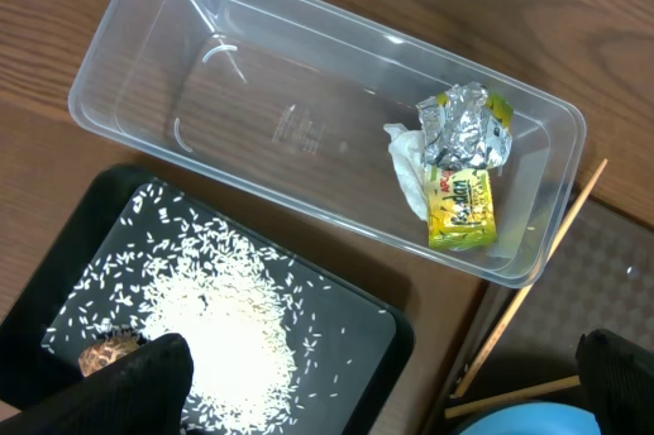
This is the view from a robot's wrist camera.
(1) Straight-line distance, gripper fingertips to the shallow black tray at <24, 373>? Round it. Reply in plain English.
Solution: Distance from the fingertips to the shallow black tray at <24, 373>: 0.36 m.
